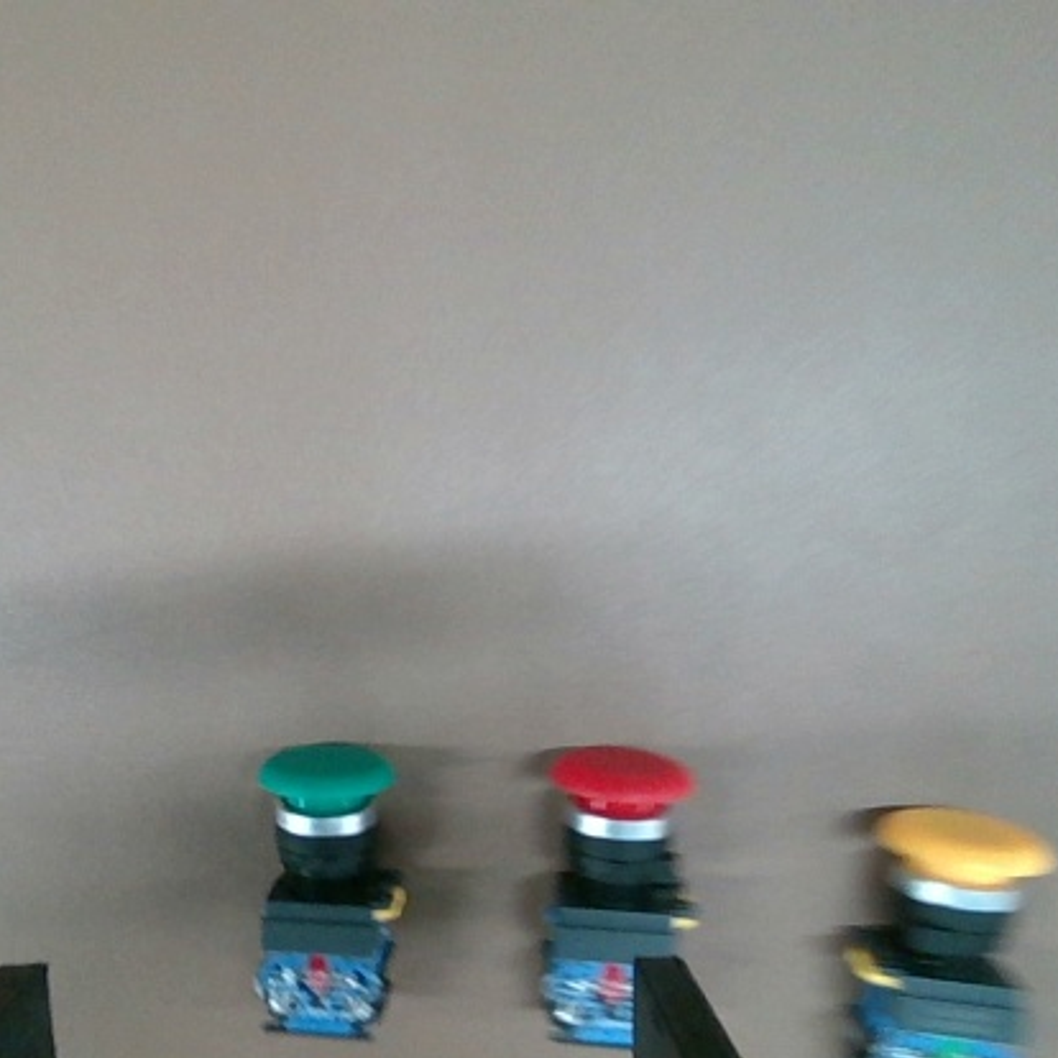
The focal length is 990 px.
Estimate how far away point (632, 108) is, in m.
0.270
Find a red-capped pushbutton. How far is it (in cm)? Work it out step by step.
Pixel: (614, 780)
Edge pixels: (555, 783), (693, 783)
Span in the image = 693 - 555 = 138 px
Physical span ≈ 3.6 cm
Depth = focal length · physical span / span in the image = 990 · 3.6 / 138 = 25.8 cm
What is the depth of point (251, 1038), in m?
0.307
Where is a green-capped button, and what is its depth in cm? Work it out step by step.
Pixel: (330, 778)
Edge pixels: (262, 786), (394, 771)
Span in the image = √((394 - 262)² + (786 - 771)²) = 133 px
Physical span ≈ 3.6 cm
Depth = focal length · physical span / span in the image = 990 · 3.6 / 133 = 26.8 cm
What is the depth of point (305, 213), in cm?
28.4
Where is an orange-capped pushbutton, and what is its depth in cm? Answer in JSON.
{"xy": [967, 849], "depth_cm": 25.1}
